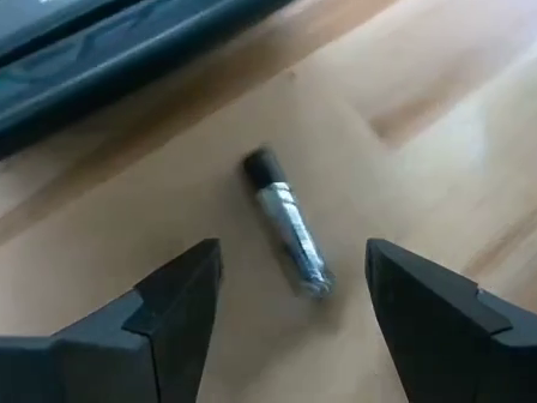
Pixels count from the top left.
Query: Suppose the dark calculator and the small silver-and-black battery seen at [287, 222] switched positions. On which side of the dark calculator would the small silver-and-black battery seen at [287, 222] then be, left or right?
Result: left
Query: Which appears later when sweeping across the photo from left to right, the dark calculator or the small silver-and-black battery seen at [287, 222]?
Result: the small silver-and-black battery
